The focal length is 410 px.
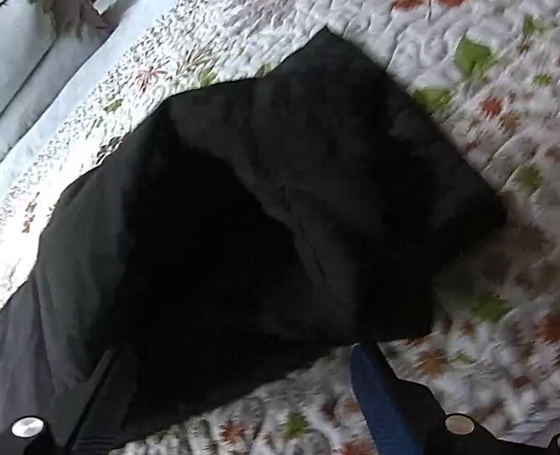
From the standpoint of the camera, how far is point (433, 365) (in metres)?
0.15

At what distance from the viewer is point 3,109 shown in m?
0.90

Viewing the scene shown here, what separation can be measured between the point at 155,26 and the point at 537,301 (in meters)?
0.73

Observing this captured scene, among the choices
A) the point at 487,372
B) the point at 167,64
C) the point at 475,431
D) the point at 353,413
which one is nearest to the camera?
the point at 475,431

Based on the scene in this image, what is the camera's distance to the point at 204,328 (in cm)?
18.8

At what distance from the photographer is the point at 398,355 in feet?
0.53

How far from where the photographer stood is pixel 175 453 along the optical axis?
193mm

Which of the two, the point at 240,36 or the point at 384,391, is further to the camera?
the point at 240,36

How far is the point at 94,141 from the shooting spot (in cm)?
52.6

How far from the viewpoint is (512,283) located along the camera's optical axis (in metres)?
0.14

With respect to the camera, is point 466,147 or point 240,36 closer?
point 466,147

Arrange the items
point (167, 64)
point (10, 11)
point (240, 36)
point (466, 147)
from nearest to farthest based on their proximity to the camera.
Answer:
point (466, 147), point (240, 36), point (167, 64), point (10, 11)

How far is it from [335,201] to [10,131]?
3.705 feet

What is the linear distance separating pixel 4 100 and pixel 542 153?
1.16 metres

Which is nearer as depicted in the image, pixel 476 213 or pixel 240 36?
pixel 476 213

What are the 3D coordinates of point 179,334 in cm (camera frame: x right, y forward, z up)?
(-4.9, 19.0, -5.2)

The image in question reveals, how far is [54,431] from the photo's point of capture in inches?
2.69

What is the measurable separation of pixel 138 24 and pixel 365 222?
84.6 centimetres

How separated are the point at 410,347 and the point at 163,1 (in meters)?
0.86

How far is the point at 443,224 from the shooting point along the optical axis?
0.15 m

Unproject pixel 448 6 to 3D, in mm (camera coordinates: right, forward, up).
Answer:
(121, 237, 153)

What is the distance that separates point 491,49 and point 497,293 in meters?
0.15

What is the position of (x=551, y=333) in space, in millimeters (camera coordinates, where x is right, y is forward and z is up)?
(105, 128, -39)
